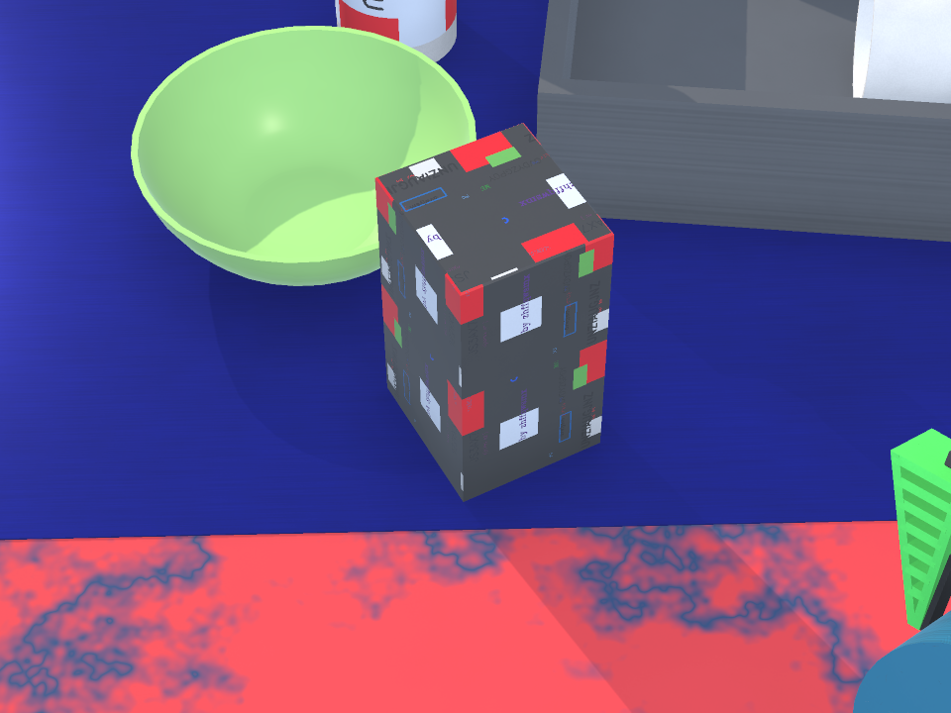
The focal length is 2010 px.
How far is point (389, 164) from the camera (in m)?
0.95
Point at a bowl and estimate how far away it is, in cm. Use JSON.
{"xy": [291, 148], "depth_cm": 95.7}
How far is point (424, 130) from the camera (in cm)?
93.7
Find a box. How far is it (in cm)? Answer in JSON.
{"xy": [494, 308], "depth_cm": 74.7}
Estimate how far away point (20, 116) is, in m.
0.98
